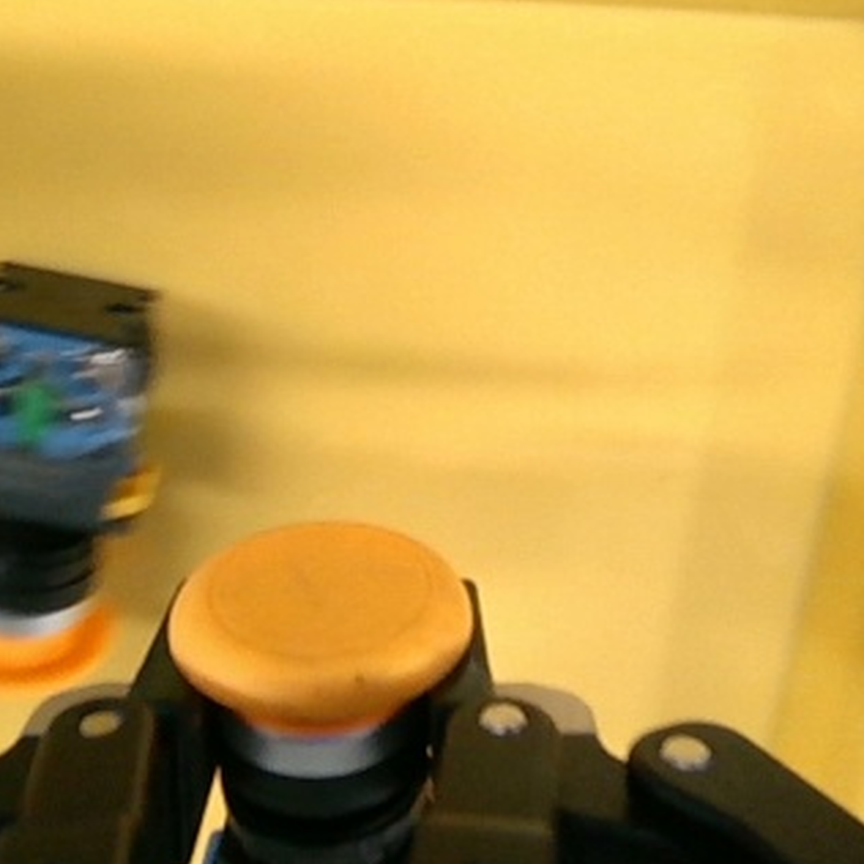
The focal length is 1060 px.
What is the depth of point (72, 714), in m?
0.119
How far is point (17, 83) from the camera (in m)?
0.199
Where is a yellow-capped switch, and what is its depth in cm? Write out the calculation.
Position in the image: (321, 622)
Endpoints: (168, 628), (474, 628)
Span in pixels = 474 - 168 = 306 px
Actual span: about 3.7 cm
Distance from the camera = focal length * actual span / span in pixels = 1060 * 3.7 / 306 = 12.8 cm
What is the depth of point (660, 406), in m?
0.227
